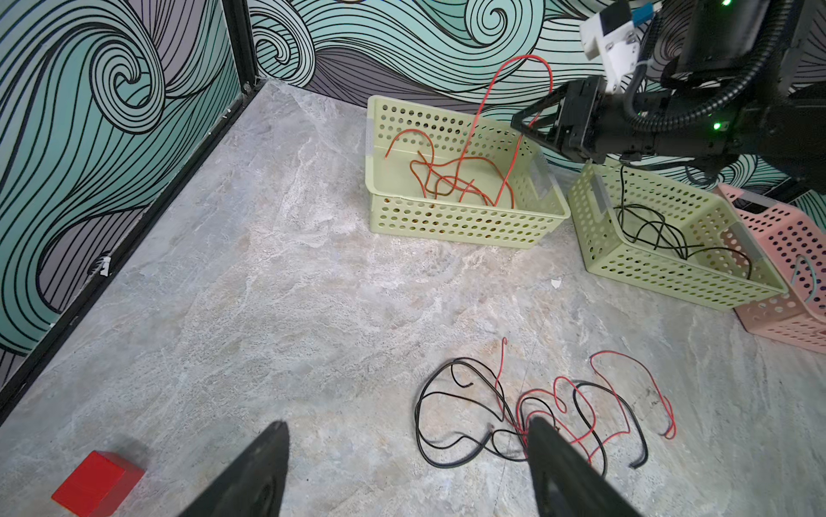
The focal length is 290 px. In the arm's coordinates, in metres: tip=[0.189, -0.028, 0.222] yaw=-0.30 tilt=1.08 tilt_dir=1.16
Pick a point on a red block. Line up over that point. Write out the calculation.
Red block: at (104, 478)
Where the gripper would land: (355, 466)
Offset right in the image ≈ -0.181 m
Offset up in the image ≈ -0.009 m
Image right, in the arm's axes = (cos(yaw), sin(yaw)) = (cos(-0.30), sin(-0.30)) = (0.955, -0.296)
Image up, in the arm's axes = (-sin(yaw), cos(yaw)) = (0.296, 0.955)
Move = offset right × image right + offset up × image up = -0.181 × (0.955, -0.296) + (-0.009) × (0.296, 0.955) = (-0.176, 0.045) m
Goal = tip + move = (0.189, -0.028) + (-0.176, 0.045) = (0.013, 0.017) m
Distance to move = √((-0.176)² + 0.045²) = 0.182 m
Lined up before the move (within 0.02 m)? 0.182 ≥ 0.02, so no
